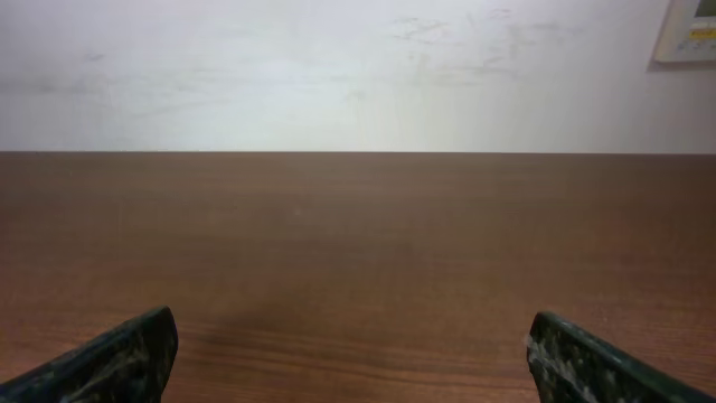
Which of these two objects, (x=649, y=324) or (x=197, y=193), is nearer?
(x=649, y=324)

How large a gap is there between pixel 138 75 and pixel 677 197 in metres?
0.822

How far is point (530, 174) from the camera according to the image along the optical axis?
1.740 feet

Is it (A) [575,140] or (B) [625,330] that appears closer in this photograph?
(B) [625,330]

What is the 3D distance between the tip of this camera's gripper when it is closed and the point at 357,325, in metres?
0.227

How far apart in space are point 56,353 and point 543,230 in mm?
486

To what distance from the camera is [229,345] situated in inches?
11.74

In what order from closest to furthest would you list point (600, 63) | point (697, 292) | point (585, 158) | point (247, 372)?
point (247, 372)
point (697, 292)
point (600, 63)
point (585, 158)

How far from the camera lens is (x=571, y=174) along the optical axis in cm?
52.7

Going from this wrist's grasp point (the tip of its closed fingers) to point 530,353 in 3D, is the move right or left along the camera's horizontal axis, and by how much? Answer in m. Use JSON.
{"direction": "right", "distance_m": 0.046}

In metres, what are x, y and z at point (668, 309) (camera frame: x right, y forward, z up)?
(0.267, 0.307, -0.093)

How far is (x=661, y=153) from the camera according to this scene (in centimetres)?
56.7

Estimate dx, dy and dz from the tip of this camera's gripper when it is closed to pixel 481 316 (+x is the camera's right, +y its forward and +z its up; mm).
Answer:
(109, 217, -65)

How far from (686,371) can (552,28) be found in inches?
17.22

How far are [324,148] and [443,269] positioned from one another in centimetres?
34.6

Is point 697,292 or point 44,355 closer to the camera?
point 44,355

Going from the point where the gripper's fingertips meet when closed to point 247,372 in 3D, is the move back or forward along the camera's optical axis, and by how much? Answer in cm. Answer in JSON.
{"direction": "forward", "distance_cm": 18.1}

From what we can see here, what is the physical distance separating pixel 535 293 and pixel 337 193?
280 millimetres

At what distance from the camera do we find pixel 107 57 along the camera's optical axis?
1.985 ft

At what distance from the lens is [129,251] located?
1.373ft

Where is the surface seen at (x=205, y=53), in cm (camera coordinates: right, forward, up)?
(-24.1, 58.1, 23.6)

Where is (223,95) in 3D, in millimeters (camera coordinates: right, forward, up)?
(-223, 613, 176)

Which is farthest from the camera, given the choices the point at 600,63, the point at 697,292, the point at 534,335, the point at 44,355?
the point at 600,63

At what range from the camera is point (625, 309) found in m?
0.309

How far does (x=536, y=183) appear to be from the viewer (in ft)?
1.672

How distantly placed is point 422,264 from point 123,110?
0.605 meters

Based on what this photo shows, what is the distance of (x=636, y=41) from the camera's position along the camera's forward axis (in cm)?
49.7
